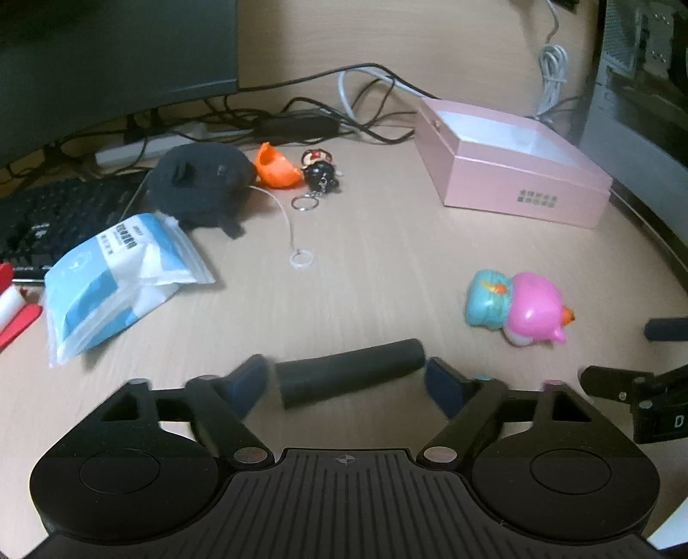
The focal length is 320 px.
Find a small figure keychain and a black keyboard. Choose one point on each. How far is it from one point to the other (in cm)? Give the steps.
Small figure keychain: at (318, 171), depth ~ 28.0 cm
Black keyboard: at (89, 210), depth ~ 20.9 cm
Gap in the image plane ~ 20.1 cm
Depth gap = 28.0 - 20.9 = 7.1 cm
Distance = sqrt(gap in the image plane**2 + depth gap**2) = sqrt(20.1**2 + 7.1**2) = 21.3 cm
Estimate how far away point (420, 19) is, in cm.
34.1
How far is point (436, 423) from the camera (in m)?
0.143
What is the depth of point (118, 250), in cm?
16.1
